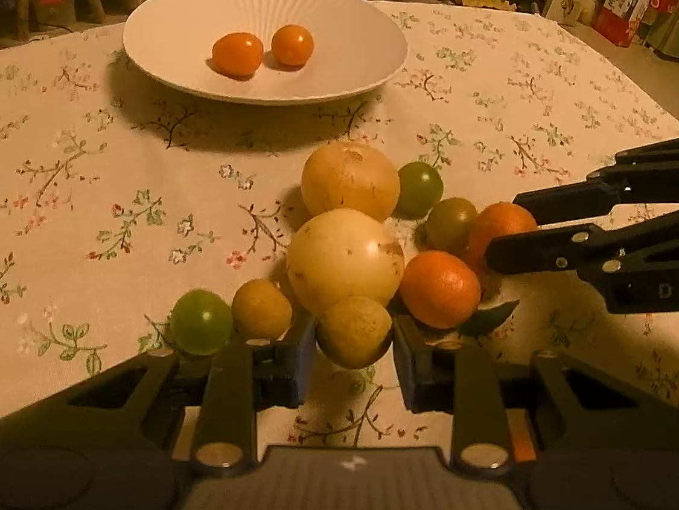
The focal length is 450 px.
The true width of the small yellow-brown fruit is one inch.
Comparing how far the floral tablecloth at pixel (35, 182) and the small yellow-brown fruit are from the camera, the farther is the floral tablecloth.
The white plate has a depth from the camera of eleven inches.
